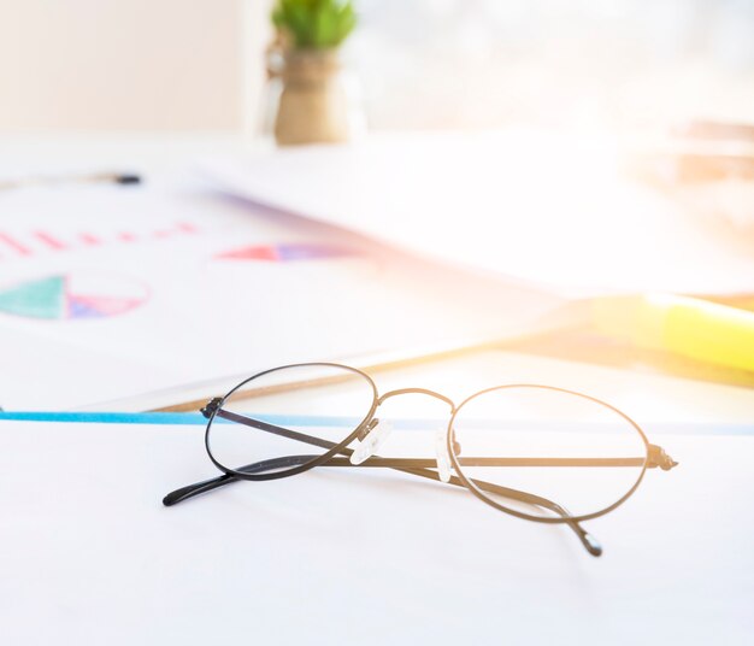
Question: The burlap plant pot or the surface at x=123, y=422, farther from camera?
Answer: the burlap plant pot

Question: Has the round eyeglass lens located at x=546, y=451 got more than 20 centimetres of space between it and the camera? (yes/no)
Answer: yes

Question: how far away is the eyeglass nose pad located at x=442, y=456 from the camera in this shot
(in cm)
Answer: 31.2 centimetres

